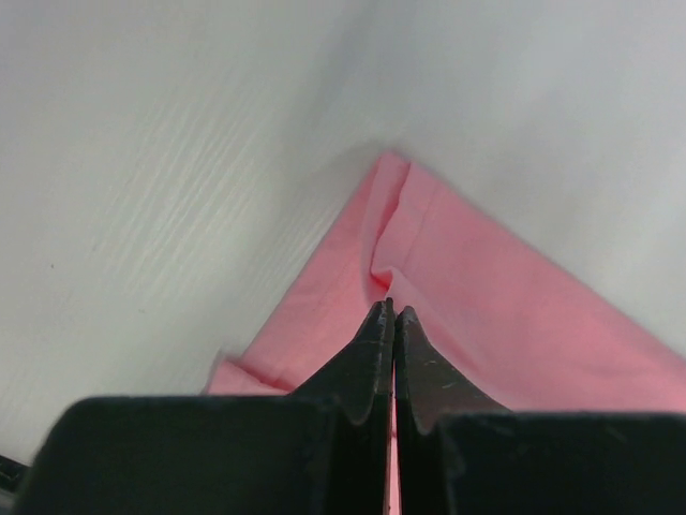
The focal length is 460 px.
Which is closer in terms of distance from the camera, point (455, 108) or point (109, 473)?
point (109, 473)

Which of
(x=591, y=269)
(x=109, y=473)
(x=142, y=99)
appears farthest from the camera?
(x=591, y=269)

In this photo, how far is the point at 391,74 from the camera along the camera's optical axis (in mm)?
223

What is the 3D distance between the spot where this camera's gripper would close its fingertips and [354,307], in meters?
0.103

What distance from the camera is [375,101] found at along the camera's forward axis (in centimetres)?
22.6

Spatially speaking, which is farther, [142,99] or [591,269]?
[591,269]

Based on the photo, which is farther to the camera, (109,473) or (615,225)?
(615,225)

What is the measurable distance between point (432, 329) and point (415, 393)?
0.178 metres

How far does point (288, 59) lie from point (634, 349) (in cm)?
25.3

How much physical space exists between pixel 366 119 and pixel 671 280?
7.86 inches

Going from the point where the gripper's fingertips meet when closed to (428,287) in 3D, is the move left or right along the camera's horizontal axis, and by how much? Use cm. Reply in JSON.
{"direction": "right", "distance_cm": 3.0}

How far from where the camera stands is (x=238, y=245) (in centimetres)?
24.2

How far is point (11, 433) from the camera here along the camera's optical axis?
10.42 inches

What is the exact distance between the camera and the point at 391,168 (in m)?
0.234

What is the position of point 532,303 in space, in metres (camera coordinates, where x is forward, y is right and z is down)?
(0.252, 0.107, 0.026)

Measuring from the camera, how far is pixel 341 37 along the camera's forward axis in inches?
8.63

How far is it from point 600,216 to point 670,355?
0.104 metres

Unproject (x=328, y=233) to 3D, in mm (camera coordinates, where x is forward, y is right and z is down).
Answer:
(241, -7, -12)

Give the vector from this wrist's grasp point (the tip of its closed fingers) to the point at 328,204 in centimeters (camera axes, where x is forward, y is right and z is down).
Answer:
(9.0, -2.3, -4.6)

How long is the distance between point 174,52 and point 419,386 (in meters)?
0.203

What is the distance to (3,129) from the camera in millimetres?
227

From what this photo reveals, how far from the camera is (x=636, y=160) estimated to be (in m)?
0.235

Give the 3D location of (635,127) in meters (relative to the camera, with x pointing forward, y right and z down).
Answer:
(0.231, 0.156, -0.070)

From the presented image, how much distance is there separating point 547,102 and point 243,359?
210 mm

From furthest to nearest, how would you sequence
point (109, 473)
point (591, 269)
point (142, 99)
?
point (591, 269), point (142, 99), point (109, 473)

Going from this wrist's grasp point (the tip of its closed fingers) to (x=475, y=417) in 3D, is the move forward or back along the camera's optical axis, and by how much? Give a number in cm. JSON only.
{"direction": "back", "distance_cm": 11.6}

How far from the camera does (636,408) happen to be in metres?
0.269
